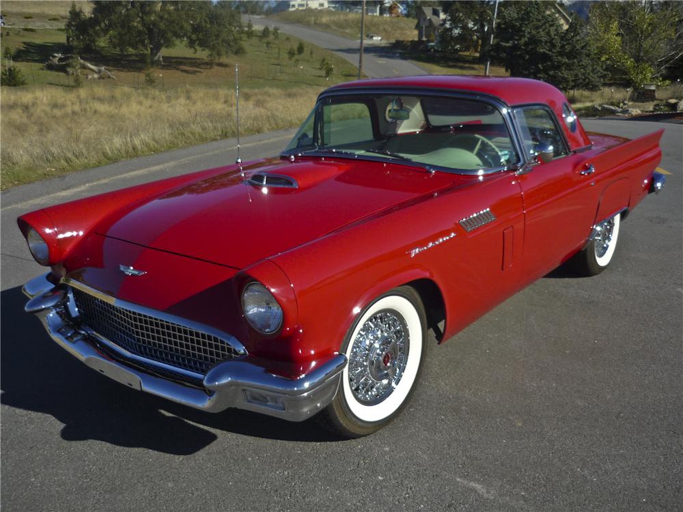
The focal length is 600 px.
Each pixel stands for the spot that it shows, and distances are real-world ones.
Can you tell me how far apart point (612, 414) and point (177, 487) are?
209 cm

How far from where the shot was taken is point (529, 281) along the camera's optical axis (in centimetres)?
380

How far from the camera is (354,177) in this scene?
343 cm

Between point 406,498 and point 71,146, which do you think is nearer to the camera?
point 406,498

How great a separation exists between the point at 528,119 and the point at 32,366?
3.40m

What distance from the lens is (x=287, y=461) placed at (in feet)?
8.66

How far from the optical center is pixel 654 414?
2957 mm

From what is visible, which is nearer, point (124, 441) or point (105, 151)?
point (124, 441)

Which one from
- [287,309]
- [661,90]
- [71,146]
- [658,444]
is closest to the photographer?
[287,309]

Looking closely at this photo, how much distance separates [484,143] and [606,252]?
1.90m

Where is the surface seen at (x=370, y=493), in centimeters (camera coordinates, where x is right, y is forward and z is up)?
(12, 242, -97)

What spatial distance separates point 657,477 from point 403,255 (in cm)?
140

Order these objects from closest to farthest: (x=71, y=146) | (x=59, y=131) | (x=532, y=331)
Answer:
(x=532, y=331), (x=71, y=146), (x=59, y=131)

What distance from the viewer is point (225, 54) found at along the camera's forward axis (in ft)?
143

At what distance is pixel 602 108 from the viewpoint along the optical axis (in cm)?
2531

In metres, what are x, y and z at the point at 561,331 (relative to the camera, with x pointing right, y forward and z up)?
(1.43, 3.88, -0.49)

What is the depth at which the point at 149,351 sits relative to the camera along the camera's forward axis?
8.94ft

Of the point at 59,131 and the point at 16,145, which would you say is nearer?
the point at 16,145

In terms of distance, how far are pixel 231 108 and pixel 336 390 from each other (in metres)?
21.3

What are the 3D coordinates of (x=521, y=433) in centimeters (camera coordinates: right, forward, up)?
(85, 281, -83)

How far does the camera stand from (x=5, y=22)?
5119 centimetres

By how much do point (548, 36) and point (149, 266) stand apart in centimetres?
3572

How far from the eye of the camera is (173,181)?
12.8 ft
